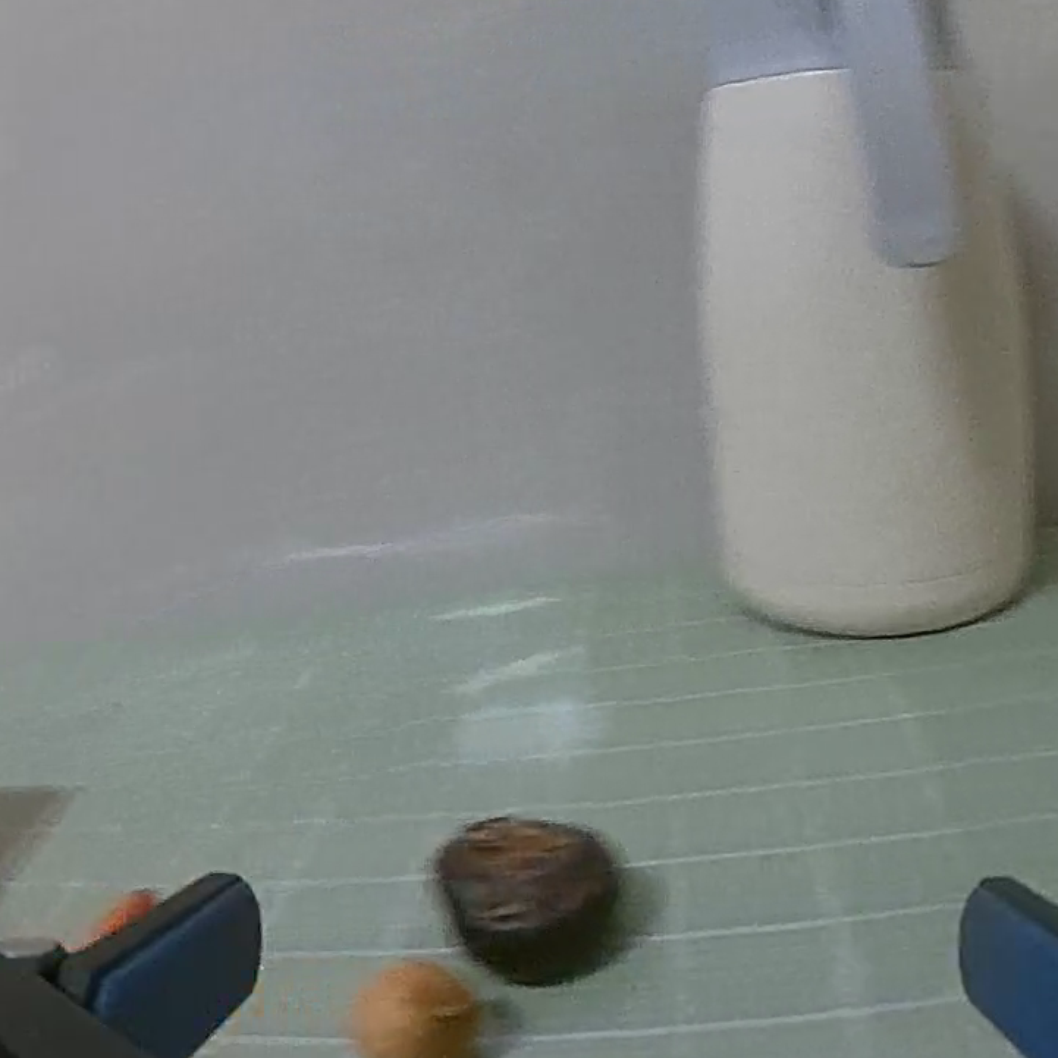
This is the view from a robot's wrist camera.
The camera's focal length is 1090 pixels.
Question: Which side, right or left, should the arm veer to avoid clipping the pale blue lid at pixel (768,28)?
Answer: Left

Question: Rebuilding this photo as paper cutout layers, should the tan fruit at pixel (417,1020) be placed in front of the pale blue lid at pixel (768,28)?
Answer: Yes

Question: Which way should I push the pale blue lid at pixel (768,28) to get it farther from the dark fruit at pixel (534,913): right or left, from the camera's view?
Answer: Right

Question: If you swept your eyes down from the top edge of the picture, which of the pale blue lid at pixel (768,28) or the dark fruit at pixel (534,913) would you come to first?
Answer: The pale blue lid

